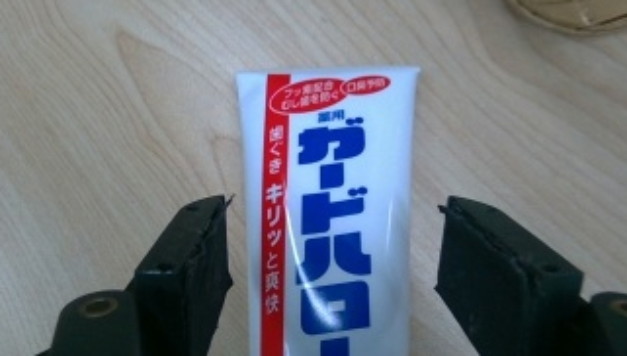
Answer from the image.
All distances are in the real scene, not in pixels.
Query: Please determine how far apart the spot at pixel (65, 14) and the spot at pixel (336, 327) are. No need to be exact. Spell it out.
Result: fifteen centimetres
Query: Please determine how far apart the spot at pixel (208, 44) and the spot at pixel (592, 120) are. No need to be exact. Spell it out.
Result: fourteen centimetres
Query: Please determine how far apart the spot at pixel (385, 274) and the spot at pixel (514, 137) are. No need to be exact. Spell it out.
Result: seven centimetres
Query: what depth is the spot at pixel (385, 274) at
No need to be exact. Spell it out.
Result: eleven centimetres
Query: Estimate depth: the spot at pixel (65, 14). No need to be exact. Spell it out.
Result: sixteen centimetres
Query: camera to the spot at pixel (260, 147) distance pls
No need to be exact. Spell it out.
Result: thirteen centimetres
Query: Is it more than 35 centimetres from the camera to the spot at pixel (514, 137)? True or false?
Result: false
